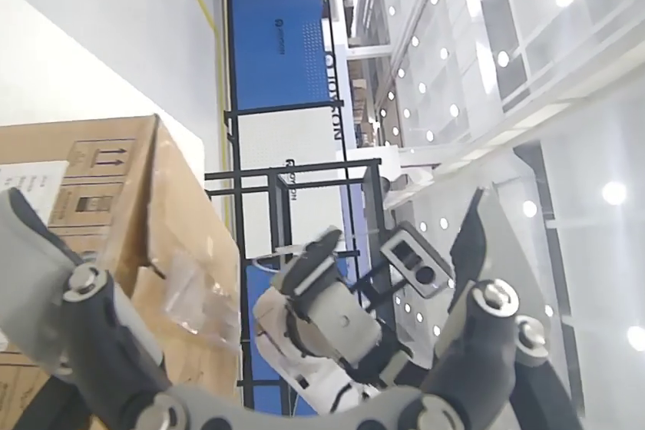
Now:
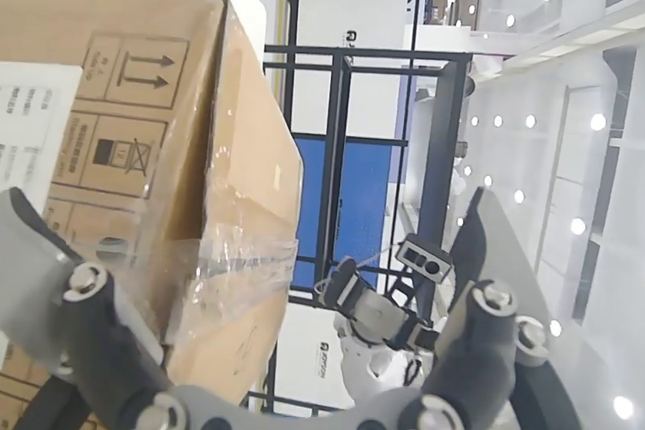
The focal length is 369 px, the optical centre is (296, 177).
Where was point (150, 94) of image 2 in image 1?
[112, 169]
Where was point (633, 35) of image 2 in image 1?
[532, 131]
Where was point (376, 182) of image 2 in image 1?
hidden
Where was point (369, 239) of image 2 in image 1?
hidden
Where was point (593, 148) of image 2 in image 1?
[534, 233]
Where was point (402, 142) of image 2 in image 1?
[354, 252]
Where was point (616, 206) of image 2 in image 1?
[573, 282]
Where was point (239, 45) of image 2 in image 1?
[168, 141]
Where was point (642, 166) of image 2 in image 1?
[581, 240]
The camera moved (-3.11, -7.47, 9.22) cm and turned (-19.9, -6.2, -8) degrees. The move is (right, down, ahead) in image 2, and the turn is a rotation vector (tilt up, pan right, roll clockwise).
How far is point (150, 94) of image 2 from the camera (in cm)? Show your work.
Match in image 1: (112, 169)
Lens distortion: small
Without the rotation = (112, 169) rotated by (19.9, 6.2, 8) degrees = (159, 14)
Disparity in y = 14 - 94 = -80 px
Pixels from centre = 14 - 177 = -163 px
Depth = (focal length * move down - pixels from centre * move ahead) / disparity = (369 * (-7.47) - (-163) * 9.22) / (-80) = (-2756.43 - (-1502.86)) / (-80) = -1253.57 / (-80) = 15.7 cm
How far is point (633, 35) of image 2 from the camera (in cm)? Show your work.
Match in image 1: (532, 131)
Lens distortion: too large to triangulate
Depth by eye: about 462.3 cm
